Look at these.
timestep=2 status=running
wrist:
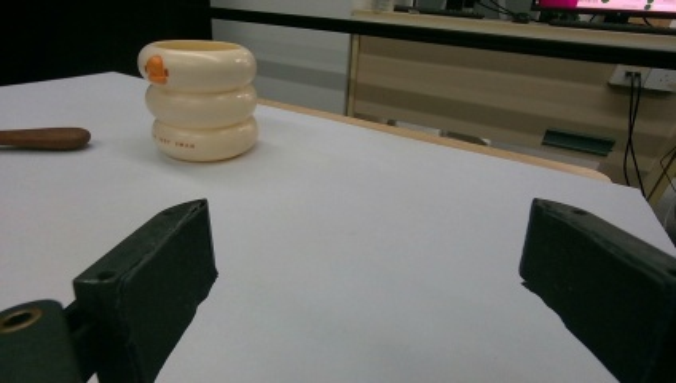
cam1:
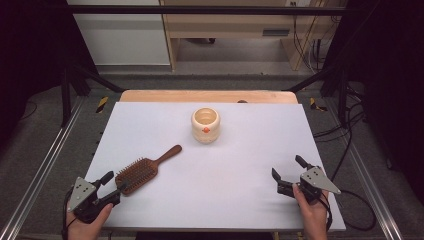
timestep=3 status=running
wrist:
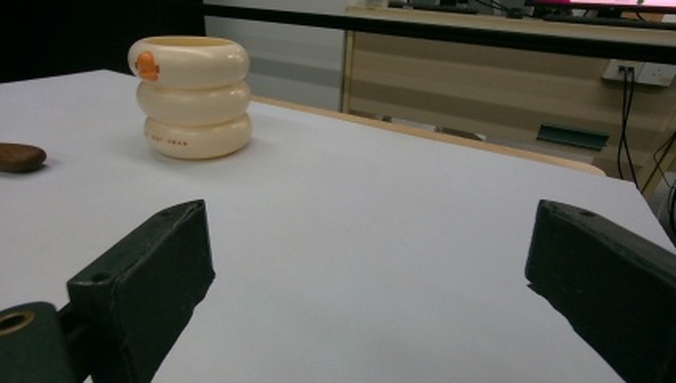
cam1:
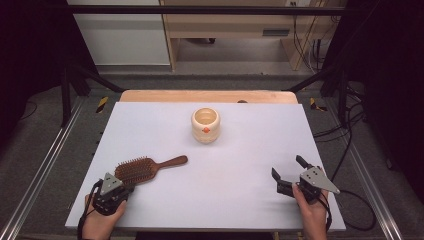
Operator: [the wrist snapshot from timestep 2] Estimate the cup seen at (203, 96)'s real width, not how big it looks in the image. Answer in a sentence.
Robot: The physical width of the cup seen at (203, 96) comes out to 98 mm.
